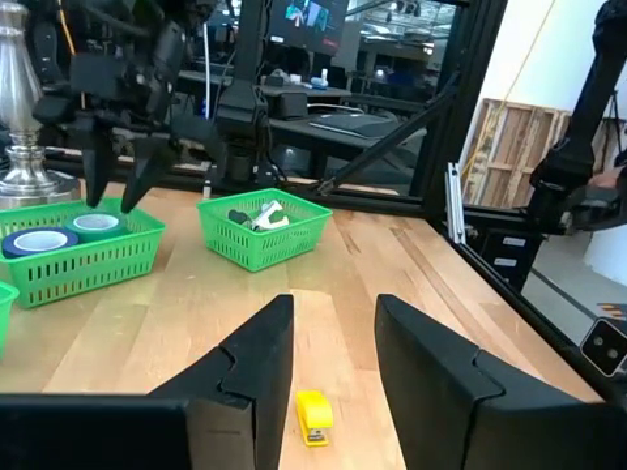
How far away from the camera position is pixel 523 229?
845 mm

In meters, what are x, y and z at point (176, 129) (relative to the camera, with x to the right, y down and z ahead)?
(-0.134, -0.103, 0.407)

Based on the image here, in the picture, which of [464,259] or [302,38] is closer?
[464,259]

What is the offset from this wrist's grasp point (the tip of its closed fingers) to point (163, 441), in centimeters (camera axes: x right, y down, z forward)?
(-1.8, -0.3, -7.4)

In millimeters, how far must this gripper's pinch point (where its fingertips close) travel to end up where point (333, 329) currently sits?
325

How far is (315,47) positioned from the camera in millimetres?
1508

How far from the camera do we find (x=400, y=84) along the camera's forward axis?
11.705 ft

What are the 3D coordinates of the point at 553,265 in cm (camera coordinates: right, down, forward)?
(183.7, 23.7, 331.6)

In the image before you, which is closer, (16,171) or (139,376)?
(139,376)

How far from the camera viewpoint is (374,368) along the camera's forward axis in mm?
382

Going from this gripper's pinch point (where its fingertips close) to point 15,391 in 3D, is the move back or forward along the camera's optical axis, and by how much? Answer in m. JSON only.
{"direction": "forward", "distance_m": 0.173}

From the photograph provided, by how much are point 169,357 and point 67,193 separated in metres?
0.327

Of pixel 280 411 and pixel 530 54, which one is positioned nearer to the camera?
pixel 280 411

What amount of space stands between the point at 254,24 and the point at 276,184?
268mm

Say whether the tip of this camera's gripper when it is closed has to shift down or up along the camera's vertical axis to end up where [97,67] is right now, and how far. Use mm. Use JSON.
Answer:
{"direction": "up", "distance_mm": 169}

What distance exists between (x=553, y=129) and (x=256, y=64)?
3462mm

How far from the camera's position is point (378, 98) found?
3.580 meters

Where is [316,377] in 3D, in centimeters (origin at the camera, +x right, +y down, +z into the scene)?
(0.2, 12.1, 35.6)

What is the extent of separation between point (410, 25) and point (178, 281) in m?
3.537

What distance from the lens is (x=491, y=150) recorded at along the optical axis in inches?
137.65

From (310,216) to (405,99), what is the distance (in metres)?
3.312

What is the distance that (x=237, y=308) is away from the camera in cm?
42.8

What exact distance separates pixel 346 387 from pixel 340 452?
0.217 ft

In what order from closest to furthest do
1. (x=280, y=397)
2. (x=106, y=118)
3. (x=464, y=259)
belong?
(x=280, y=397)
(x=106, y=118)
(x=464, y=259)

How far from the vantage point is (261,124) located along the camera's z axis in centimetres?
69.9

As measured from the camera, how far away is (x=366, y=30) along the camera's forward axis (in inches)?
132.91

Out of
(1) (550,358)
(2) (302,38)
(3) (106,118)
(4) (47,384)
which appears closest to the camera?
(4) (47,384)
